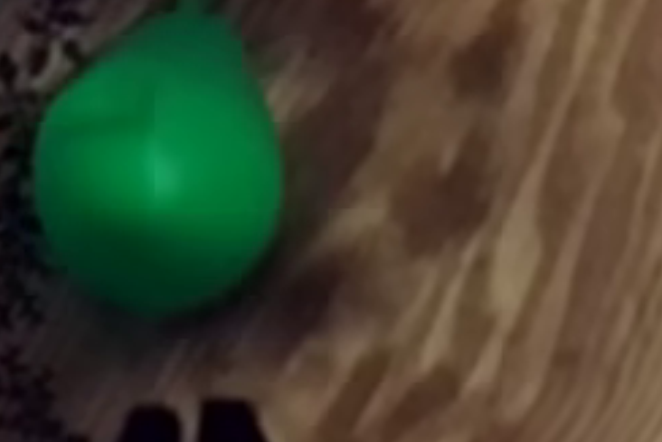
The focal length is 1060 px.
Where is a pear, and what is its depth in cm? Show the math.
Location: (156, 142)
Edge pixels: (60, 269), (257, 87)
Size in pixels = √((257 - 60)² + (269 - 87)²) = 268 px
Physical size ≈ 6.6 cm
Depth = focal length × physical size / size in pixels = 1060 × 6.6 / 268 = 26.1 cm
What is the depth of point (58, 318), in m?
0.289
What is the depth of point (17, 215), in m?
0.288
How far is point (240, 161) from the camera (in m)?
0.249
